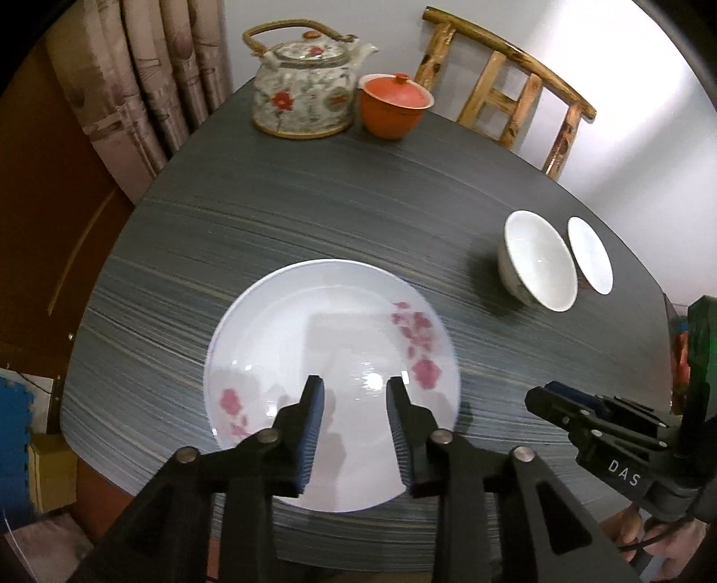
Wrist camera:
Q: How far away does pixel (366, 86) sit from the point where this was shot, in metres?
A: Roughly 0.242 metres from the viewpoint.
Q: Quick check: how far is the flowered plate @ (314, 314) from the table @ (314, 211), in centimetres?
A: 11.0 centimetres or so.
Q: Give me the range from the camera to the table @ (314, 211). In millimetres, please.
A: Depth: 257 millimetres.
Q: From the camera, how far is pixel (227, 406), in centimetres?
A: Its depth is about 16.3 centimetres.
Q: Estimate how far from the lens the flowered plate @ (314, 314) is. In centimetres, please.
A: That's 21.1 centimetres.
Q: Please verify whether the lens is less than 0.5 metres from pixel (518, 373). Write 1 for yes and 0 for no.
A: 1
